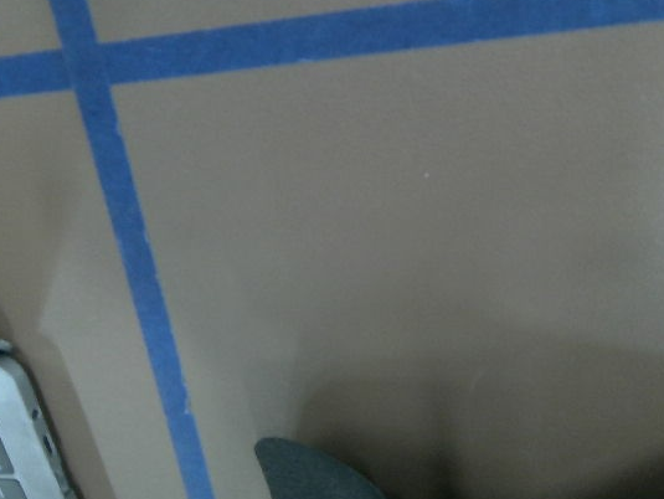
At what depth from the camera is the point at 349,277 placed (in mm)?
154

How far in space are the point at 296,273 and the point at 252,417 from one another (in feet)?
0.175

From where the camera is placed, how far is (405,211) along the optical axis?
0.143m

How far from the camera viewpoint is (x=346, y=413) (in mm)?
172

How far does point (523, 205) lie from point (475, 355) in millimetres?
44

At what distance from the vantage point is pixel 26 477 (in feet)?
0.636

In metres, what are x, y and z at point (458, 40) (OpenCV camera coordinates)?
(0.028, -0.046, 0.125)

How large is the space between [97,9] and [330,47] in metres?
0.058

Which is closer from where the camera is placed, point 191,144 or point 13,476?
point 191,144

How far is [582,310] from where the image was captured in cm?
14.5

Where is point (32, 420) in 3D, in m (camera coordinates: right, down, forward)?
(-0.095, 0.054, 0.185)

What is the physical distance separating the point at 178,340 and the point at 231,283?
0.028 m

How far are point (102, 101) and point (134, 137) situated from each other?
0.012 m

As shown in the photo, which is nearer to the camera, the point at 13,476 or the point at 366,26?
the point at 366,26

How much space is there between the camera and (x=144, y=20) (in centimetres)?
13.7

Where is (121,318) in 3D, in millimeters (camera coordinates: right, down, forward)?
(-63, 21, 173)

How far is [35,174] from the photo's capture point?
159mm

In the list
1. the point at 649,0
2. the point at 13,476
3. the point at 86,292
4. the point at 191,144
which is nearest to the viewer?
the point at 649,0

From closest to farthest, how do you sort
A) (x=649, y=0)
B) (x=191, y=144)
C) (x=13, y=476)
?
(x=649, y=0) < (x=191, y=144) < (x=13, y=476)

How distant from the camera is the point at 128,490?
203 millimetres

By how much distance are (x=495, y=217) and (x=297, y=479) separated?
0.329 feet

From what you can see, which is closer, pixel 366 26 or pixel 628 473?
pixel 366 26

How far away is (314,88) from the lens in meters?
0.135
